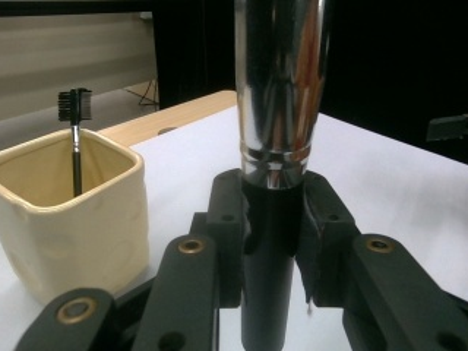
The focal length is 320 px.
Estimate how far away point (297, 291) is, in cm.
27.4
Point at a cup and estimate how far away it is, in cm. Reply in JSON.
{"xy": [73, 239], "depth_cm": 18.4}
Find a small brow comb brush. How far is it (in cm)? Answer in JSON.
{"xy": [73, 98], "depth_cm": 23.4}
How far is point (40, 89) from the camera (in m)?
1.352
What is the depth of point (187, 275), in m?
0.061
